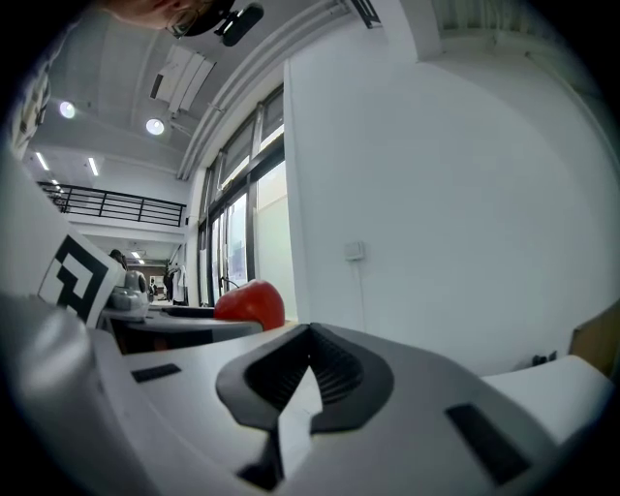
Query: Camera-wise, pixel column 368, row 329 or the apple at column 250, row 303, which is closer?
(A) the apple at column 250, row 303
(B) pixel column 368, row 329
Result: A
Query: Camera-wise, pixel column 353, row 121 or pixel column 204, row 153, which is closer?
(A) pixel column 353, row 121
(B) pixel column 204, row 153
Result: A
Query: Camera-wise, pixel column 179, row 227 or pixel column 256, row 239, which is closer?
(A) pixel column 256, row 239
(B) pixel column 179, row 227
Result: A
Query: Camera-wise, pixel column 192, row 174 or pixel column 277, row 218, which is closer?
(A) pixel column 192, row 174
(B) pixel column 277, row 218
Result: B
